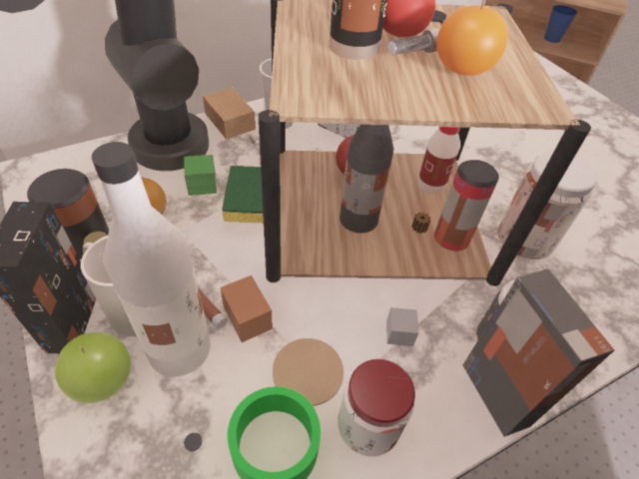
the bottle near <439, 160> depth value: 728 mm
distance the box near <39, 274> to the coaster near <309, 369>: 310 mm
the box near <39, 274> depth from viewpoint: 477 mm
the surface at <372, 16> depth estimate: 507 mm
